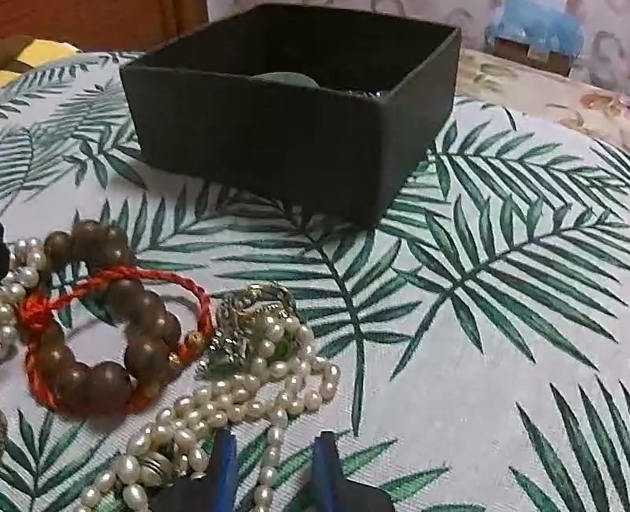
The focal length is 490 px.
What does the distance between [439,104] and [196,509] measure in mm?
214

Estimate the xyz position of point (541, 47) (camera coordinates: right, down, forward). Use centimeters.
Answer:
(86.7, -82.2, 160.3)

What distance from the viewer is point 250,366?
0.143 m

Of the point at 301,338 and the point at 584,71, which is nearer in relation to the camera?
the point at 301,338

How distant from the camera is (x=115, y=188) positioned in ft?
0.743

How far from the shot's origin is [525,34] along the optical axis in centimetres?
164.5

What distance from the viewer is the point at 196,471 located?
0.119 meters

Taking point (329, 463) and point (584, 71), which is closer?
point (329, 463)

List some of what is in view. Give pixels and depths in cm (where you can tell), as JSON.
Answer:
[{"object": "red cord", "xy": [40, 309]}, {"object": "brown wooden bead bracelet", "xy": [111, 340]}, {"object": "black open box", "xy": [294, 111], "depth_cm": 17.7}]

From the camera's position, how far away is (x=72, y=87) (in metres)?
0.350

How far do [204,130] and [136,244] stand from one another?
0.058m

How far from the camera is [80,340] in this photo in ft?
0.511

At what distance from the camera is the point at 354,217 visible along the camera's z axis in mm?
196

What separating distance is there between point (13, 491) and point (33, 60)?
73.3cm

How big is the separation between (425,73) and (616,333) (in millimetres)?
128

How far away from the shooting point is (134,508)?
0.109 m

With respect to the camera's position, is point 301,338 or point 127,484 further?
point 301,338

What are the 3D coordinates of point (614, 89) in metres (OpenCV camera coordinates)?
(1.233, -0.726, 1.657)
